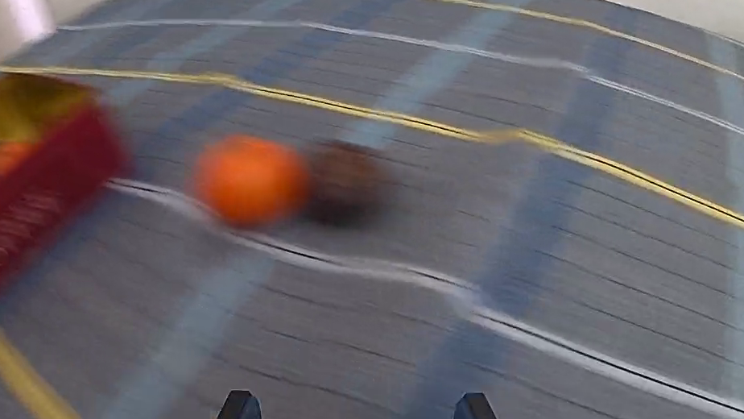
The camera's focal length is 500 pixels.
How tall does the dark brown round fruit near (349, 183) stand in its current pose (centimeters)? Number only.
2.3

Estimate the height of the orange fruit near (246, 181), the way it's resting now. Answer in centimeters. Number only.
3.1

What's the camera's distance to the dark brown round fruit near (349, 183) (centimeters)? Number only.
20.0

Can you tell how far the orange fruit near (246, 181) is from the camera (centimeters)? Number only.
19.6

